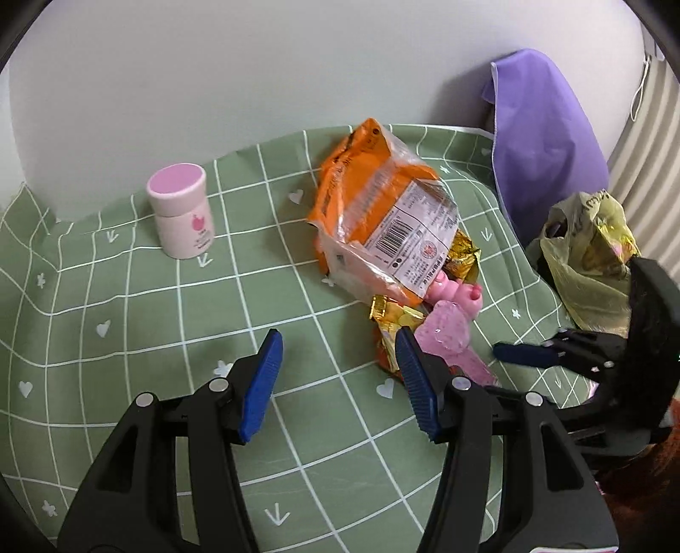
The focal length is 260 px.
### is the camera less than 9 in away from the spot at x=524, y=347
Yep

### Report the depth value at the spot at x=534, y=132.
10.3 in

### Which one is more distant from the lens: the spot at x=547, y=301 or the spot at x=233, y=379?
The spot at x=547, y=301

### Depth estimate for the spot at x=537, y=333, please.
8.9 in

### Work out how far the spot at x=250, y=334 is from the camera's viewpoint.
6.7 in

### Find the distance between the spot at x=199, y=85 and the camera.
6.4 in

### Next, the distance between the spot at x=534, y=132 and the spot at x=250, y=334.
17.4 in

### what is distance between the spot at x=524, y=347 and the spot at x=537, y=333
4.3 in

